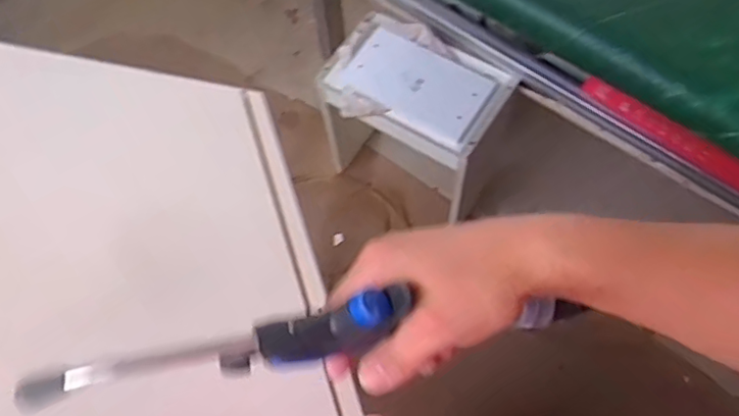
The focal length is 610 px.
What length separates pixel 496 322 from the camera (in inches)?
11.94

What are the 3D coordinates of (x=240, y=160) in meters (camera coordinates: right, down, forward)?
(-0.110, -0.040, 0.518)

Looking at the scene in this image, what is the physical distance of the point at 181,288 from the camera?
45.3 cm

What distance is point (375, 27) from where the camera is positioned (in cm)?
141.0

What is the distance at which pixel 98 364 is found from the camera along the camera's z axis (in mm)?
392

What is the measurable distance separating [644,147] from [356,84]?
63.2 centimetres

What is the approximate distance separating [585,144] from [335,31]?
33.66 inches

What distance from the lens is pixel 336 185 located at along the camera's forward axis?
1.677 metres

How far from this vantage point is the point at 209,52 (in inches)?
73.75

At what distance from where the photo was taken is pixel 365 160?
182.7 cm

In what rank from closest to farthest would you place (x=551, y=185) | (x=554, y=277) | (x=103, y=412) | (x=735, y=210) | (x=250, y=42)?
(x=554, y=277), (x=103, y=412), (x=735, y=210), (x=551, y=185), (x=250, y=42)

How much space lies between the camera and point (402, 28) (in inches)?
54.79

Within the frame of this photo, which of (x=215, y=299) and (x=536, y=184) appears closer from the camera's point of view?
(x=215, y=299)

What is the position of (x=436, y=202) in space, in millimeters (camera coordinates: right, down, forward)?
(200, -17, 1823)

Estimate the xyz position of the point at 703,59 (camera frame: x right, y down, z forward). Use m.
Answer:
(0.433, -0.192, 0.788)

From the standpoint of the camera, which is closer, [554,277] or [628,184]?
[554,277]

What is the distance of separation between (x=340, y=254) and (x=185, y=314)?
128.2cm

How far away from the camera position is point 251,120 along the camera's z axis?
0.542 metres

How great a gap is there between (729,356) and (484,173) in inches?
50.94

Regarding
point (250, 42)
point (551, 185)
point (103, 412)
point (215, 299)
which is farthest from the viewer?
point (250, 42)

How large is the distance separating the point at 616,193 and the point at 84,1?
6.634ft

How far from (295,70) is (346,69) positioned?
0.756 metres

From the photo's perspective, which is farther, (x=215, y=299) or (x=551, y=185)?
(x=551, y=185)
